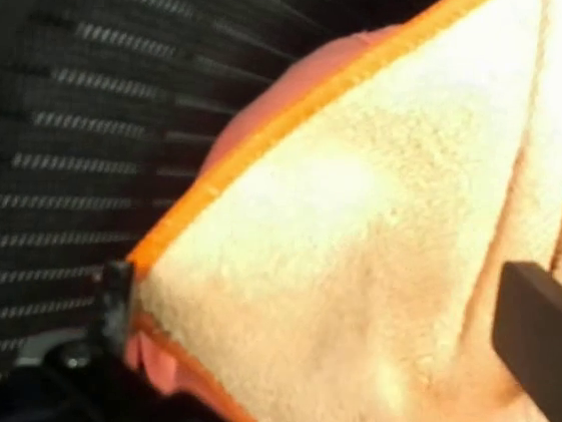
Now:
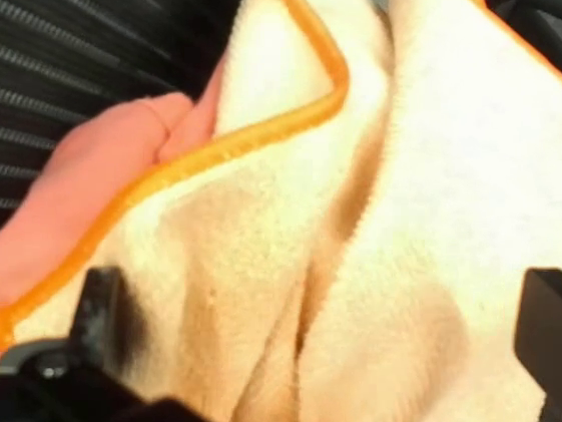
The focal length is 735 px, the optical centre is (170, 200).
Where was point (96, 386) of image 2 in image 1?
on the gripper
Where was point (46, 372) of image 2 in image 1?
on the gripper
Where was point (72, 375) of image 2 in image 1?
on the gripper
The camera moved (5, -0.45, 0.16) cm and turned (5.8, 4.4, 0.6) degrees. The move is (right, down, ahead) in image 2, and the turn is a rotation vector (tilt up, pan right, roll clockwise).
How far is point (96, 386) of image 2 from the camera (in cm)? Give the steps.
In image 1: it moves with the camera, so can't triangulate
Depth ≈ 11.1 cm
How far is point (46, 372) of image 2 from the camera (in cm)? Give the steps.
In image 1: it moves with the camera, so can't triangulate
Depth ≈ 11.4 cm
